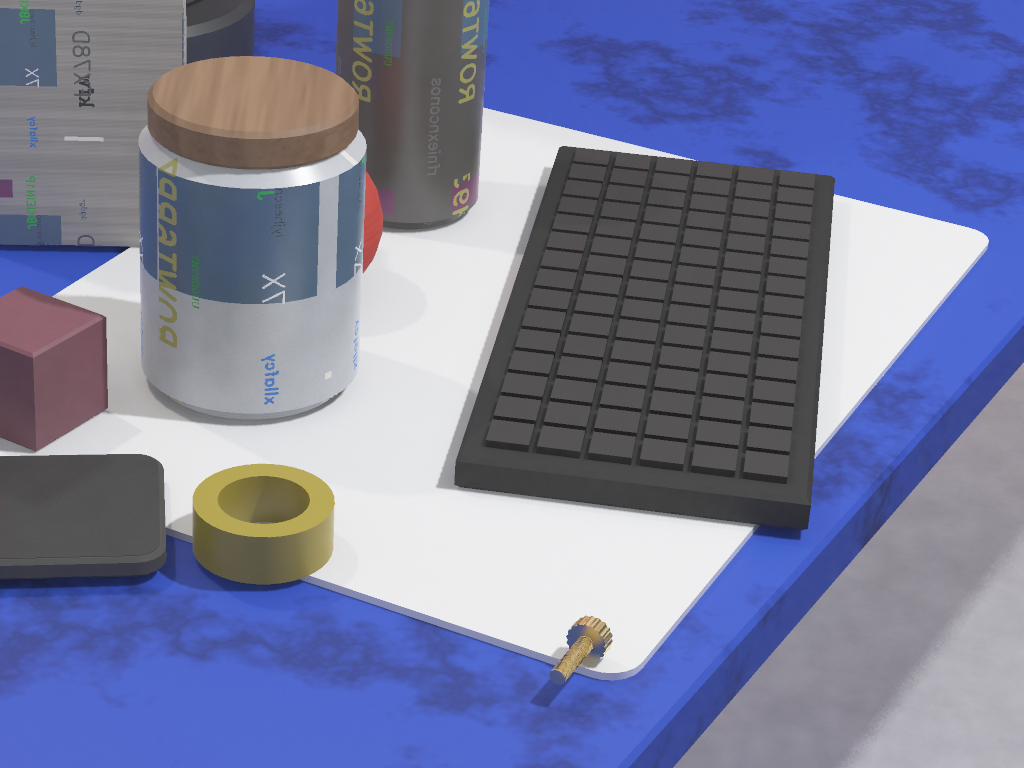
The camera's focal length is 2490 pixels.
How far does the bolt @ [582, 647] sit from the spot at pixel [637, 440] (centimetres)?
about 13.3 centimeters
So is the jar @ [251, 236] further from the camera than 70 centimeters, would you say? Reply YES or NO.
YES
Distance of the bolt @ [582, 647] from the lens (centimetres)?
about 81.4 centimeters
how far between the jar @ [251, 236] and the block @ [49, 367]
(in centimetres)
about 8.8 centimeters
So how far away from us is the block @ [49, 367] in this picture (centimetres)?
about 91.1 centimeters
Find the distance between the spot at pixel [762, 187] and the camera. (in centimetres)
about 113.4 centimeters
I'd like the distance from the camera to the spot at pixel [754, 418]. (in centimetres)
about 94.2 centimeters
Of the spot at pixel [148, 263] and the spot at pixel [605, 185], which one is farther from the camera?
the spot at pixel [605, 185]
